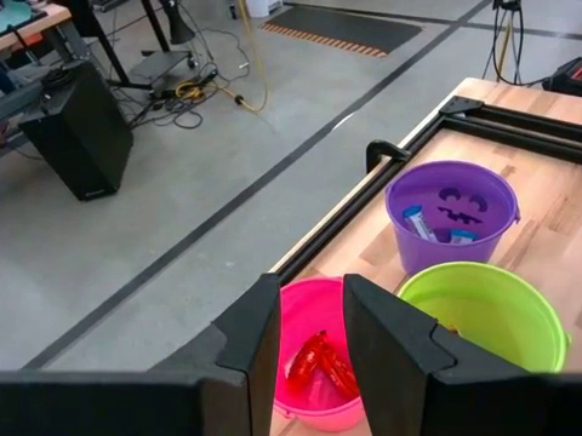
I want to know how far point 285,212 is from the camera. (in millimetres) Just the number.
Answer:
1920
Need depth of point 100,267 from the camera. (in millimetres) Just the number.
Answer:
1921
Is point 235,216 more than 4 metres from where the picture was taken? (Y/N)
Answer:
N
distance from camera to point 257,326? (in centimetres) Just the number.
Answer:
7.3
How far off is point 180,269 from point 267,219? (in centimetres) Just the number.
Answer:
47.3
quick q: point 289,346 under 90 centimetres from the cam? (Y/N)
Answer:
Y
